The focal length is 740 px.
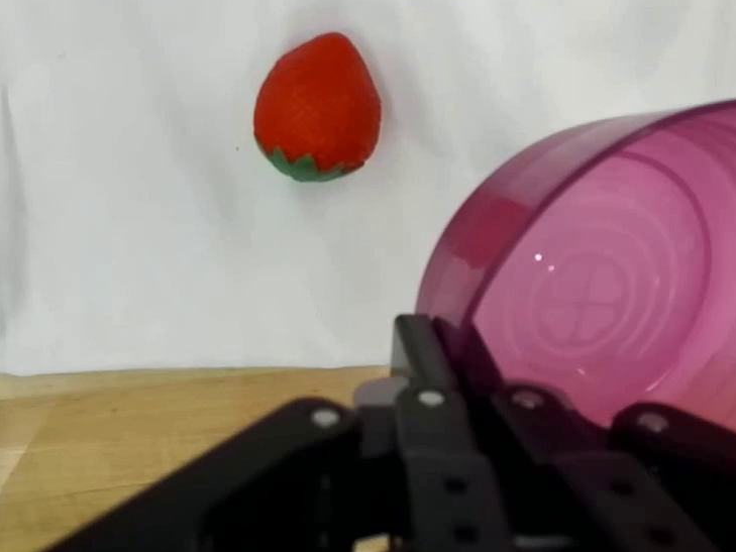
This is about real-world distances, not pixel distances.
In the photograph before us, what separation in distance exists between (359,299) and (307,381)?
5.0cm

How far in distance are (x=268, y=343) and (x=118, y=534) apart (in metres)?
0.236

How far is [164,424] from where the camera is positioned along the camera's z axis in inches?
13.52

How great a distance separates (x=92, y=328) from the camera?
317mm

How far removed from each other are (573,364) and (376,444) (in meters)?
0.113

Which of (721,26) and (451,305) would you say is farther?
(721,26)

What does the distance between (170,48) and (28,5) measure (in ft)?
0.178

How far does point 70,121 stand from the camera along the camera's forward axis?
28.5 centimetres

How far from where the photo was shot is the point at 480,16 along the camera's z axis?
273mm

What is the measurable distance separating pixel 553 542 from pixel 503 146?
0.699 feet

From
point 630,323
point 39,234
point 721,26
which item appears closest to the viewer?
point 630,323

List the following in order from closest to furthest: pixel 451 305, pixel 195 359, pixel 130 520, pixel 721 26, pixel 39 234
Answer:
pixel 130 520, pixel 451 305, pixel 721 26, pixel 39 234, pixel 195 359

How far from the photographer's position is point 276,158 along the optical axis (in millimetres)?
260

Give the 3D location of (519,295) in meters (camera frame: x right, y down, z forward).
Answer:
(0.041, 0.005, 0.207)

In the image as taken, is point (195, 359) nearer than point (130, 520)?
No

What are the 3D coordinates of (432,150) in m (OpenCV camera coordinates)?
(0.025, -0.049, 0.292)

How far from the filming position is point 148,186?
295mm

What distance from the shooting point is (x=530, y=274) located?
20.5cm

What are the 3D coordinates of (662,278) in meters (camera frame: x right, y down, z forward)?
(0.081, 0.001, 0.212)

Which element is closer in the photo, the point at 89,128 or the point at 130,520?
the point at 130,520

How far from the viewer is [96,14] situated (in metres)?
0.270

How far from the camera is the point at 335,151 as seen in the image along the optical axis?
25.5 cm

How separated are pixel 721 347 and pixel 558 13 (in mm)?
132
